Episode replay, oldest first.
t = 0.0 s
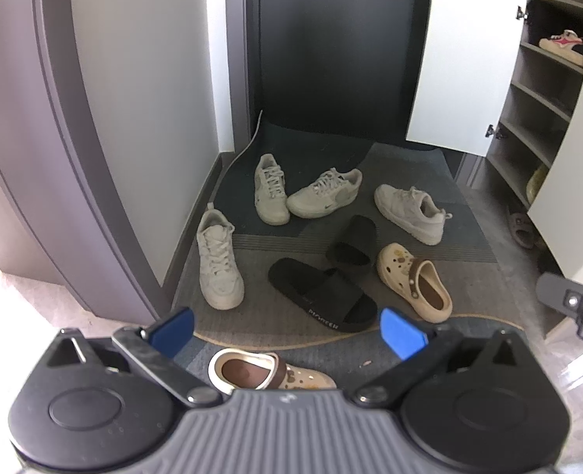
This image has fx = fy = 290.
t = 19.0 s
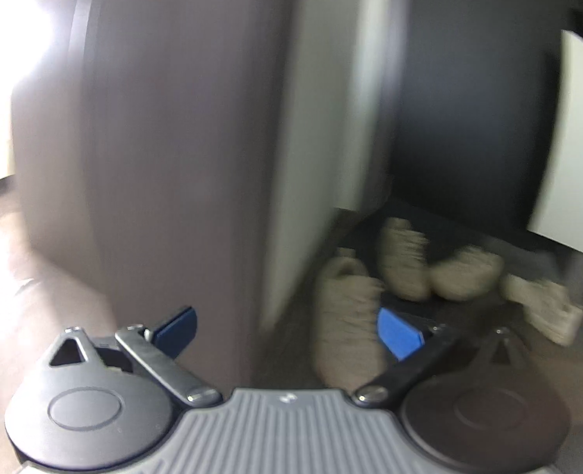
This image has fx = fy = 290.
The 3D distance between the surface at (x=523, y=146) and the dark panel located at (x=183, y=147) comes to 1192 mm.
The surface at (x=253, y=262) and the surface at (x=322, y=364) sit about 219 mm from each other.
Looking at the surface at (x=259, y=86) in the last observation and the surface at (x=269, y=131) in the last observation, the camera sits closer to the surface at (x=259, y=86) in the last observation.
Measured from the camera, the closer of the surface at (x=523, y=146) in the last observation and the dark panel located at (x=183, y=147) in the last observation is the dark panel located at (x=183, y=147) in the last observation.
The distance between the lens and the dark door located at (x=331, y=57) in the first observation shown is 989 mm.
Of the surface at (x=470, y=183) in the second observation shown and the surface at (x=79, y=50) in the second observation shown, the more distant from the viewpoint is the surface at (x=470, y=183) in the second observation shown.
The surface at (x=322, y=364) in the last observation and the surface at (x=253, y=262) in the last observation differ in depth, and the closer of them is the surface at (x=253, y=262) in the last observation.
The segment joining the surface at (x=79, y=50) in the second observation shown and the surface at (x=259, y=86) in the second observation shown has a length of 227 mm.
